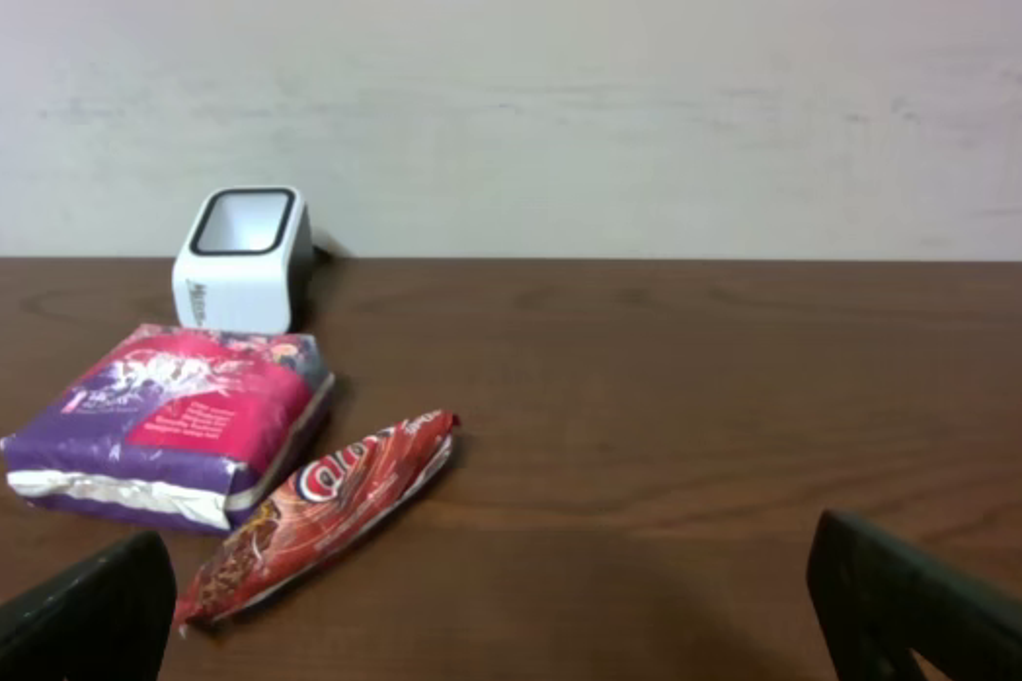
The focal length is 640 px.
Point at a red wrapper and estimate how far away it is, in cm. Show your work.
Location: (348, 488)
Opposite edges: (287, 480), (334, 551)
Apparent size = √((334 − 287)² + (551 − 480)²) = 85 px
Actual size ≈ 4.0 cm
Depth = focal length × actual size / apparent size = 640 × 4.0 / 85 = 30.1 cm
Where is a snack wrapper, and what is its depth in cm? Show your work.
Location: (164, 441)
Opposite edges: (36, 417), (306, 437)
Apparent size = √((306 − 36)² + (437 − 417)²) = 271 px
Actual size ≈ 13.5 cm
Depth = focal length × actual size / apparent size = 640 × 13.5 / 271 = 31.9 cm
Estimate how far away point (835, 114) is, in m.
0.522
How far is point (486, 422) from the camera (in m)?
0.394
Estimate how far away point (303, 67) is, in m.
0.536
